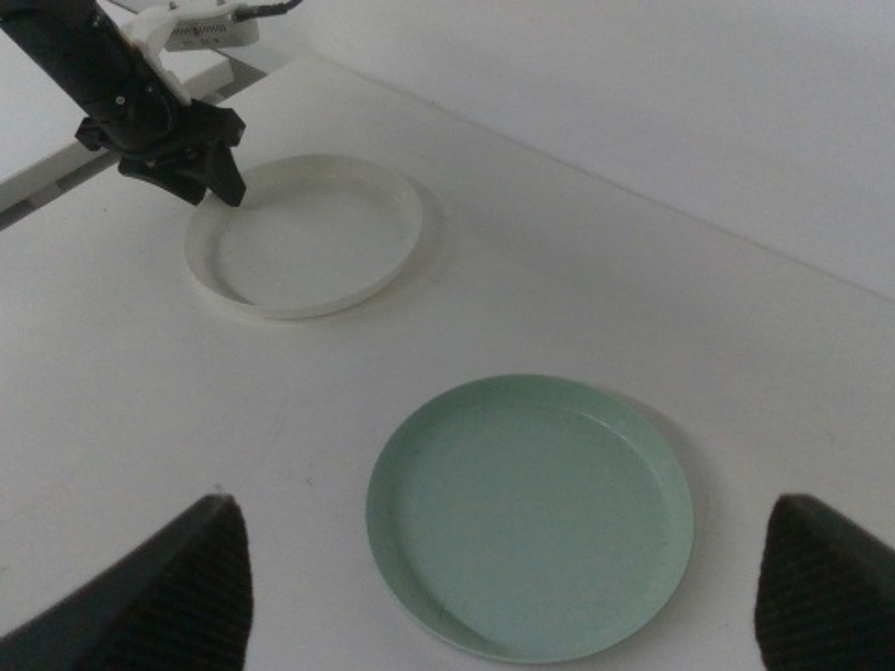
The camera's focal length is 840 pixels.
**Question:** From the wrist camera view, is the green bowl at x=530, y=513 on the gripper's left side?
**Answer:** No.

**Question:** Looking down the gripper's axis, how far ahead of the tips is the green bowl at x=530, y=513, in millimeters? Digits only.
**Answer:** 333

